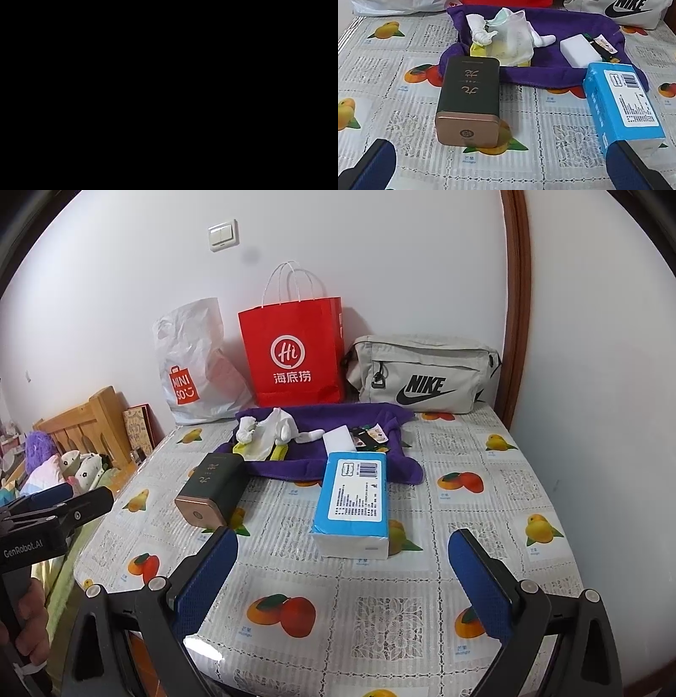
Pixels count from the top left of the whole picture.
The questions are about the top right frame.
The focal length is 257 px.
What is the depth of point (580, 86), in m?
0.445
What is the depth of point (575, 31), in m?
0.575
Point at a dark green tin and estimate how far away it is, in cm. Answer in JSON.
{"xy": [470, 101], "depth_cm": 32.1}
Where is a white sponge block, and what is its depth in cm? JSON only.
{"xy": [582, 49], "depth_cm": 46.5}
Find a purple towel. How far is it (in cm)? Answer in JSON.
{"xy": [547, 72], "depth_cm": 41.5}
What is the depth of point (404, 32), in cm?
52.1
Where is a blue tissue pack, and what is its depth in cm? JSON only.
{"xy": [624, 101], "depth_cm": 34.5}
